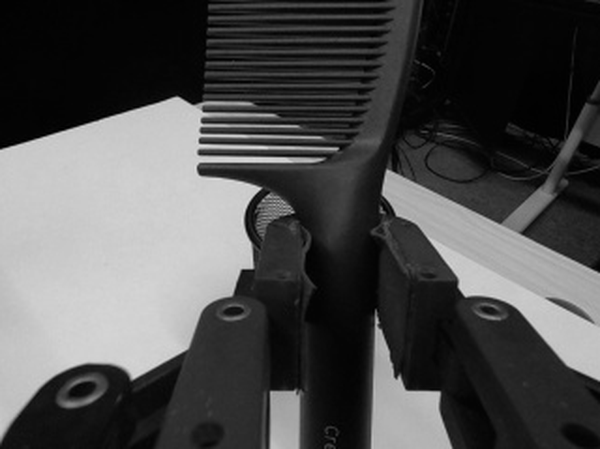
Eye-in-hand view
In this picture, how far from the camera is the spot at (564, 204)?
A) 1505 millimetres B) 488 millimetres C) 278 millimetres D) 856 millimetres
A
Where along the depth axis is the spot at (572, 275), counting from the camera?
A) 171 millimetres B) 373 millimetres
B
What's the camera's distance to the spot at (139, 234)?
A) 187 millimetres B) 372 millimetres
B
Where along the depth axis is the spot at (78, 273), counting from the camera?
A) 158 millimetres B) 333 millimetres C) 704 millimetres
B
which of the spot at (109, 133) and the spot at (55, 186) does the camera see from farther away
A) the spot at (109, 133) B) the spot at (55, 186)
A
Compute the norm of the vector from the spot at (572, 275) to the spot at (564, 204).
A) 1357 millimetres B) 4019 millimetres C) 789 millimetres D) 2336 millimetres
A
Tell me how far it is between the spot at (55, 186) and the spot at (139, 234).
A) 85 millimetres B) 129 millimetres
B
